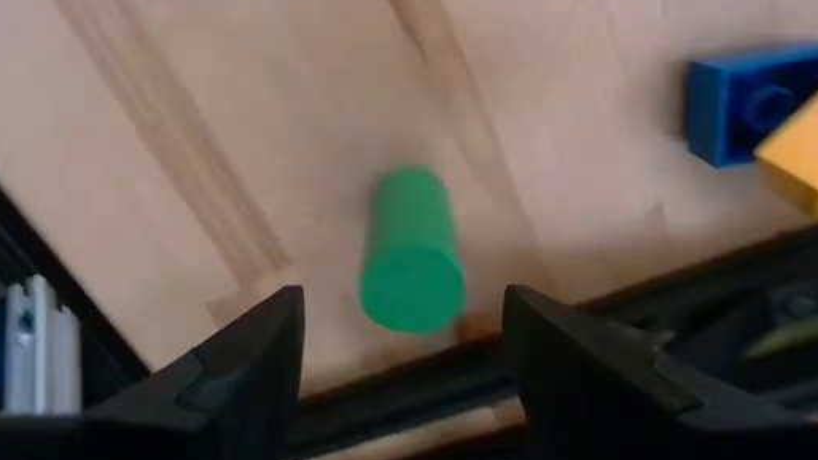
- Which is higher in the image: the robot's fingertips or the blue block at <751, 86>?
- The blue block at <751, 86>
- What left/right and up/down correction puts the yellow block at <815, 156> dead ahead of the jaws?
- Right by 11.2 cm; up by 2.4 cm
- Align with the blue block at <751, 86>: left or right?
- Right
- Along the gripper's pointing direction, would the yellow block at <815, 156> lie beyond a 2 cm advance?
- Yes
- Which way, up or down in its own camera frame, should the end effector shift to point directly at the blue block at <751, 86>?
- Up
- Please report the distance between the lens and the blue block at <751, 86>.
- 15.3 cm
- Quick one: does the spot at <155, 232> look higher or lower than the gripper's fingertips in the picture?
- Higher
